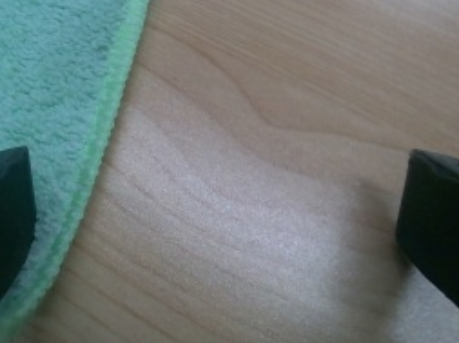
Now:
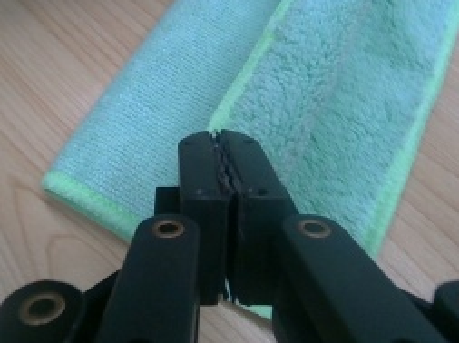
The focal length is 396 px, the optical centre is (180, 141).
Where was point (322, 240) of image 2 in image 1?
on the gripper
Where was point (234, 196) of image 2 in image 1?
on the gripper
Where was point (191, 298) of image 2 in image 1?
on the gripper
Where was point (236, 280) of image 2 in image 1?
on the gripper
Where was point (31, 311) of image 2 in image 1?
on the gripper
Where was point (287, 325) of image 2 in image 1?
on the gripper
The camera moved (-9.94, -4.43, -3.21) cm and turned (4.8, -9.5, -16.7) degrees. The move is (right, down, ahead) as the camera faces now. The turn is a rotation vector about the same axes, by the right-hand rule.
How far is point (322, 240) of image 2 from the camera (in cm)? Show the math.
Match in image 1: it moves with the camera, so can't triangulate
Depth ≈ 6.8 cm
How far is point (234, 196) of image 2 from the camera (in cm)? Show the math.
Match in image 1: it moves with the camera, so can't triangulate
Depth ≈ 8.1 cm
